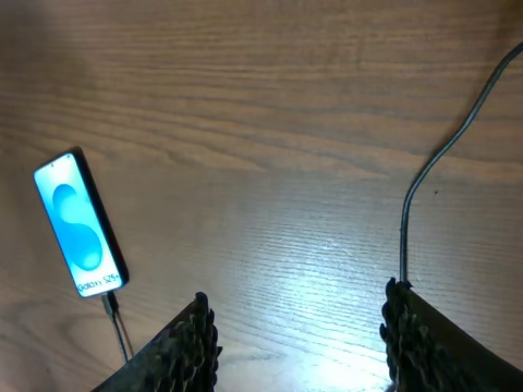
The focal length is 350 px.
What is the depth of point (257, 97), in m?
0.307
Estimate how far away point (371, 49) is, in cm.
27.2
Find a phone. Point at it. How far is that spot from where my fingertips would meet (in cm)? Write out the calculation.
Where the fingertips would meet: pixel (286, 324), depth ≈ 9.5 cm
Phone: pixel (67, 188), depth ≈ 38.4 cm
Ahead = object depth − fingertip depth = 38.4 − 9.5 = 28.9 cm
Right of the fingertips ≈ -24.1 cm
Down from the fingertips ≈ -4.1 cm
Straight-line distance = √(ahead² + right² + down²) = √(28.9² + (-24.1)² + (-4.1)²) = 37.9 cm
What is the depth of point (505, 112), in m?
0.250
